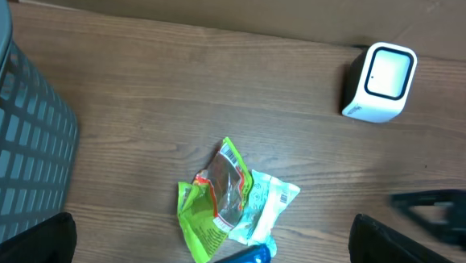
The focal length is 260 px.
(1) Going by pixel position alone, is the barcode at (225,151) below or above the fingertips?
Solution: above
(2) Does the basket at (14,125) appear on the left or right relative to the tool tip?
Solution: left
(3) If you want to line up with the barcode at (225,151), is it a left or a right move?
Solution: right
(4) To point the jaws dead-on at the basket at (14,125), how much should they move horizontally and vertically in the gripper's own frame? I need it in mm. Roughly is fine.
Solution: left by 203, down by 36
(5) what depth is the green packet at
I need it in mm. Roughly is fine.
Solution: 409
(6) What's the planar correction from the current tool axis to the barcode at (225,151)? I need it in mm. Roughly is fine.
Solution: right by 26, down by 140
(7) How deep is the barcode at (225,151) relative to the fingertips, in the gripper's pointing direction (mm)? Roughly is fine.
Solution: 305
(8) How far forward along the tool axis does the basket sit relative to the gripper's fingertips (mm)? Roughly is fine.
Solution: 175
